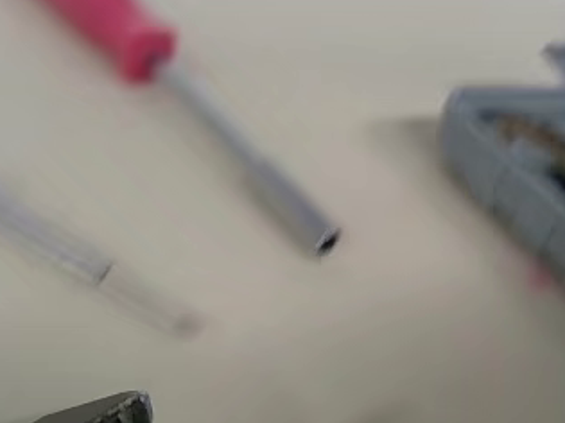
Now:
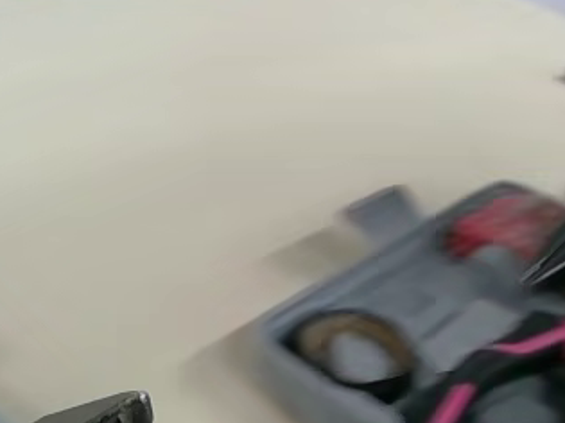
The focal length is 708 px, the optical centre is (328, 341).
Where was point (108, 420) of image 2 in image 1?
on the gripper
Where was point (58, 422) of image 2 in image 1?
on the gripper
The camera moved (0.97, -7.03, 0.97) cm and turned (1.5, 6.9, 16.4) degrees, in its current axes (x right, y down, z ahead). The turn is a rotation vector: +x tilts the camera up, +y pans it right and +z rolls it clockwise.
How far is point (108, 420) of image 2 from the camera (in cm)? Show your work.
Same point in image 1: it moves with the camera, so can't triangulate
Depth by eye ≈ 8.7 cm
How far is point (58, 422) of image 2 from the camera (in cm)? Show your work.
Same point in image 1: it moves with the camera, so can't triangulate
Depth by eye ≈ 8.1 cm
